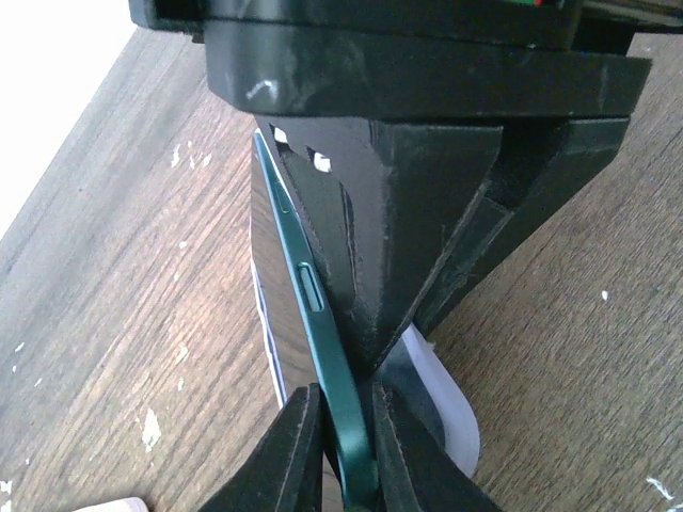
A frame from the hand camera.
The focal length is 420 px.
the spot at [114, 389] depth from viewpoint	10.3 in.
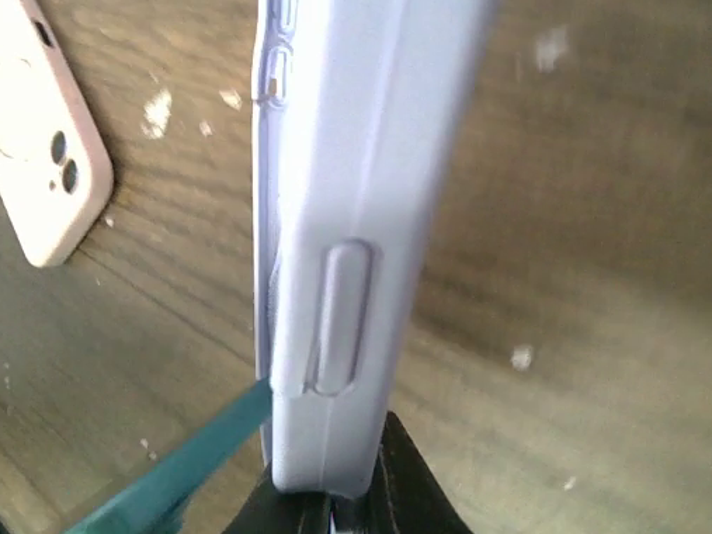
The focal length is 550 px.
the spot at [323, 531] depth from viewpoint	2.5 in.
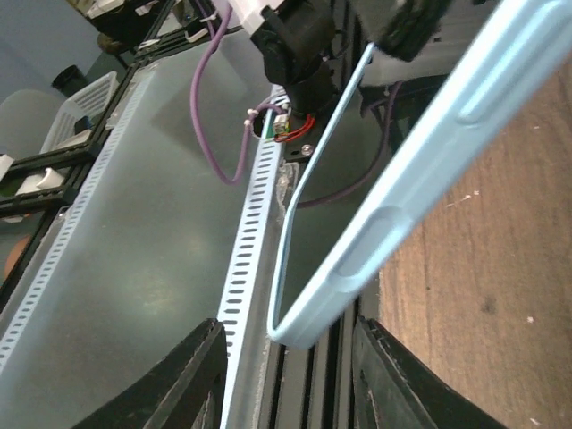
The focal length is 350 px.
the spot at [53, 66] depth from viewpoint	116.2 in.
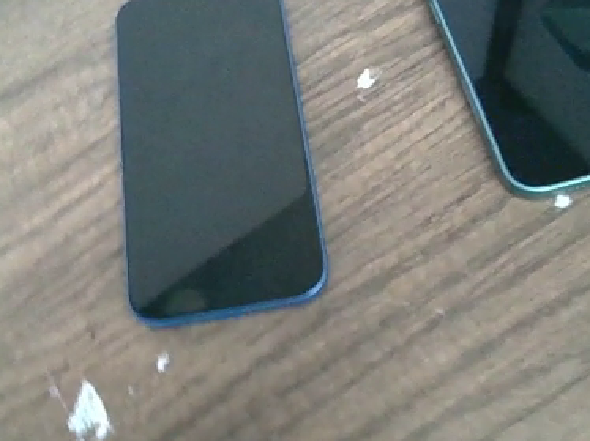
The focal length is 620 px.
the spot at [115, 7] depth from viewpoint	11.2 in.
